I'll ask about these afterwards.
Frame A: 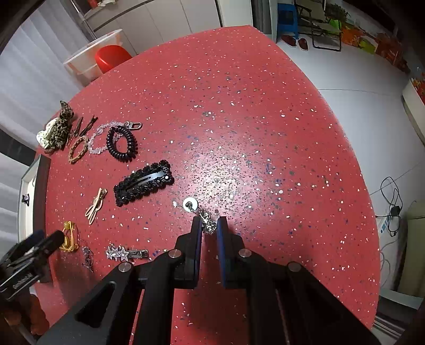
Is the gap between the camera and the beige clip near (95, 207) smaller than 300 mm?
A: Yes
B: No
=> A: Yes
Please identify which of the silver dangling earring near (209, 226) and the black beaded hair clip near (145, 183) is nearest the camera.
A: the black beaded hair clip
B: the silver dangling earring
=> B: the silver dangling earring
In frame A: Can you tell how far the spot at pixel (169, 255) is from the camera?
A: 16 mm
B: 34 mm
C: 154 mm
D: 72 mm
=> D: 72 mm
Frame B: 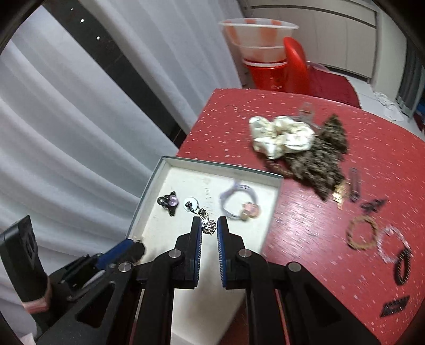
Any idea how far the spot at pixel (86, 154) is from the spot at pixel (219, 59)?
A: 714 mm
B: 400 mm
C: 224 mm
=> A: 714 mm
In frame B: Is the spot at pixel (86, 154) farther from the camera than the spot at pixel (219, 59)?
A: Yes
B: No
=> B: No
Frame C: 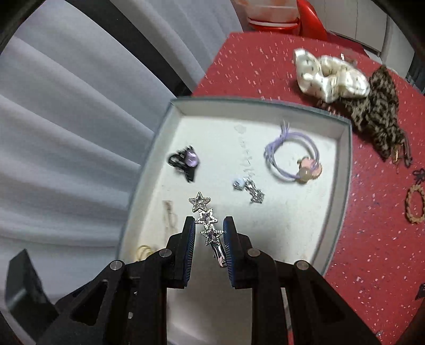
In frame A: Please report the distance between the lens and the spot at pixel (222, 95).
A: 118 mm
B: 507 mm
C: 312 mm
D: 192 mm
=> D: 192 mm
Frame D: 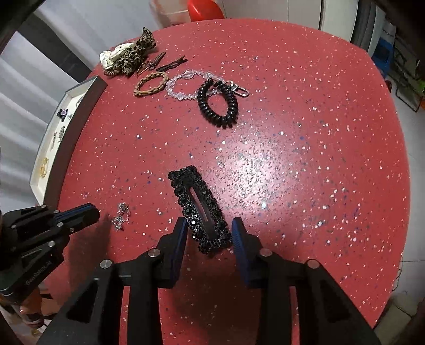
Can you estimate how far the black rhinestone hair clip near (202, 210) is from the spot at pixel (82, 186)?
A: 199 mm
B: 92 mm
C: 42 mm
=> A: 199 mm
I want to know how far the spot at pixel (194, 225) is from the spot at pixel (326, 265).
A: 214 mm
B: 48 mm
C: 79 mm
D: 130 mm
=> D: 130 mm
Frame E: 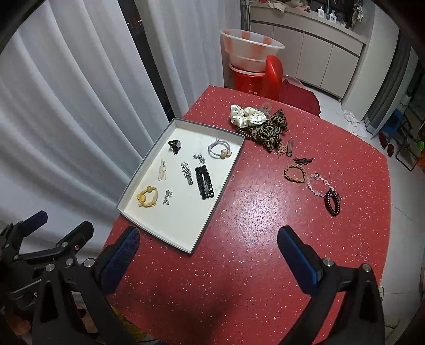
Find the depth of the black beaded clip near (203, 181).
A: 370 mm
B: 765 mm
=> A: 370 mm
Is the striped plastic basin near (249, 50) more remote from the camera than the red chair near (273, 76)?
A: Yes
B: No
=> A: Yes
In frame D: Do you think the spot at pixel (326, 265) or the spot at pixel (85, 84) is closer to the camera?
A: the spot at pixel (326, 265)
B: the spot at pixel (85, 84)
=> A: the spot at pixel (326, 265)
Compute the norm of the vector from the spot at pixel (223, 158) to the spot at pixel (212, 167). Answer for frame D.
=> 13 mm
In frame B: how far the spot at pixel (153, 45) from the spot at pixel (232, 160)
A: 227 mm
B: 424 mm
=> B: 424 mm
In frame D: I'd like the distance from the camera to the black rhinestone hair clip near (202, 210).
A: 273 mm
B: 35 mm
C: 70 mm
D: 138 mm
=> D: 138 mm
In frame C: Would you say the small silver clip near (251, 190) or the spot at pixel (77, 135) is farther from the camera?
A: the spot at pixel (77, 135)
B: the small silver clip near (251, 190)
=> A: the spot at pixel (77, 135)
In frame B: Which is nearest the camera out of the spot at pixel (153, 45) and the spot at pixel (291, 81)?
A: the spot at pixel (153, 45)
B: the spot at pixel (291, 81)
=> A: the spot at pixel (153, 45)
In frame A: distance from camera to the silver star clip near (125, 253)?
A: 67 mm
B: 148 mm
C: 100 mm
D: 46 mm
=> B: 148 mm
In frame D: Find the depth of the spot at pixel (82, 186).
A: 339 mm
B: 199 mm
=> B: 199 mm
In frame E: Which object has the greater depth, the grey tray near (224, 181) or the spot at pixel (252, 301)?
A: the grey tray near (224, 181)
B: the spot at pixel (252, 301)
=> A: the grey tray near (224, 181)
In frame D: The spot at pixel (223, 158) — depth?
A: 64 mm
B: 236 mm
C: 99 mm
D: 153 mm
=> D: 153 mm
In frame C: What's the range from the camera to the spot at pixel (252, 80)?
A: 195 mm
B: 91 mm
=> A: 195 mm
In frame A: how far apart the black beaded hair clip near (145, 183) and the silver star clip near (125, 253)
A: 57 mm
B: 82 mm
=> B: 82 mm
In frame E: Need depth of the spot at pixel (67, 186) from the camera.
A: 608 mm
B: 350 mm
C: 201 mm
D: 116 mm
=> B: 350 mm
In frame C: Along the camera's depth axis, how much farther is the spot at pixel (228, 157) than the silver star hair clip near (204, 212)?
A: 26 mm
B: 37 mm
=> B: 37 mm
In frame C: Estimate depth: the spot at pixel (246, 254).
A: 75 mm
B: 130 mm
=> A: 75 mm
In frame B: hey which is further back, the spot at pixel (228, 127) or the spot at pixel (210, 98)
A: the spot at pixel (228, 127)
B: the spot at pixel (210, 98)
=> B: the spot at pixel (210, 98)
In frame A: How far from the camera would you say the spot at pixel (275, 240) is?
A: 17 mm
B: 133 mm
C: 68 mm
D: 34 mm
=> B: 133 mm
